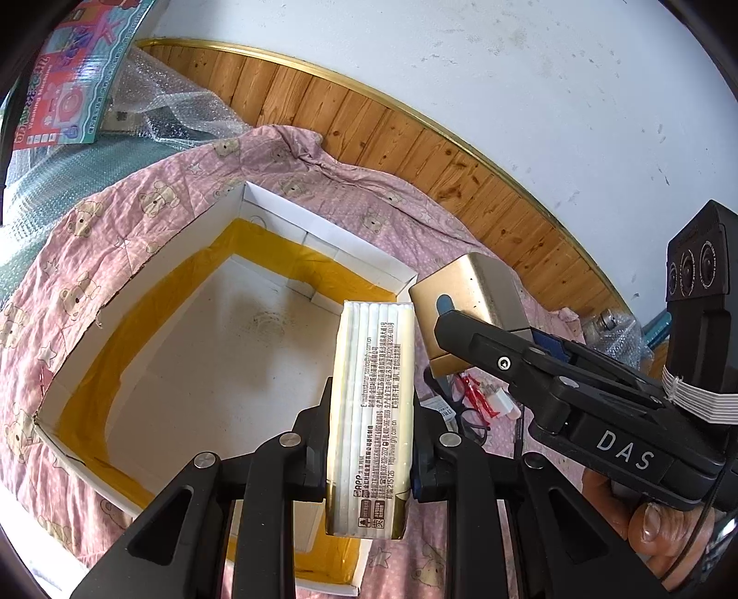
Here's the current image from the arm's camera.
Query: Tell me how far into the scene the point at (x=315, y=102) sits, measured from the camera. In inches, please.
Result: 19.7 in
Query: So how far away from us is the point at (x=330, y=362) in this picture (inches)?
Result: 13.3 in
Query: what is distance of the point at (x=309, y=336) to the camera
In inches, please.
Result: 13.6 in
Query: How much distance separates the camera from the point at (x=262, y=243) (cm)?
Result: 32.3 cm
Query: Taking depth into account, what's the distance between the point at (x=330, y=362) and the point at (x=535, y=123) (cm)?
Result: 64.3 cm
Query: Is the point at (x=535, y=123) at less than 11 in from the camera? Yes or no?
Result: no
